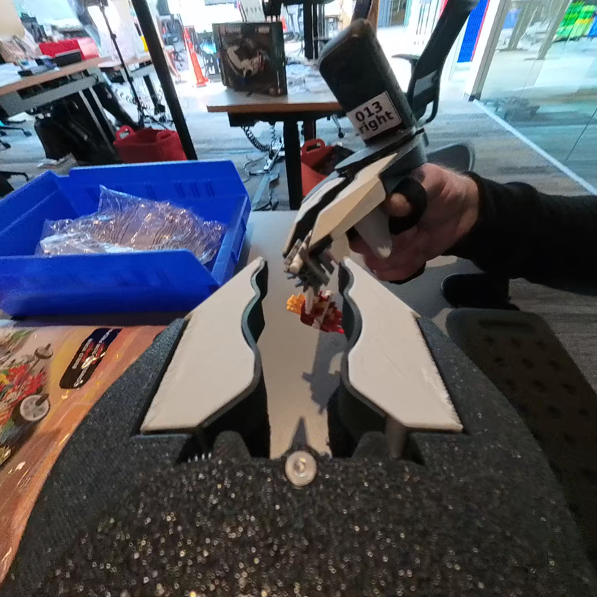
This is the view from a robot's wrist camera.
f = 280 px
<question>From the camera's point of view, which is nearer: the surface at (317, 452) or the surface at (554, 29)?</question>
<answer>The surface at (317, 452) and the surface at (554, 29) differ in depth, and the closer of them is the surface at (317, 452).</answer>
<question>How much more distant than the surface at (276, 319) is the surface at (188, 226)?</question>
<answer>The depth gap between the surface at (276, 319) and the farther surface at (188, 226) is 58 millimetres.</answer>
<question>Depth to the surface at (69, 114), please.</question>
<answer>The surface at (69, 114) sits 2285 millimetres from the camera.</answer>
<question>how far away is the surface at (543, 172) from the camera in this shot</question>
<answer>From the lens, the surface at (543, 172) is about 1968 millimetres away.</answer>
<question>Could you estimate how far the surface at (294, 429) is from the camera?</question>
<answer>The depth at the surface at (294, 429) is 246 millimetres.</answer>
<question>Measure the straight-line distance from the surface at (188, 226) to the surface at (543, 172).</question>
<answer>The segment joining the surface at (188, 226) and the surface at (543, 172) has a length of 2657 millimetres.</answer>
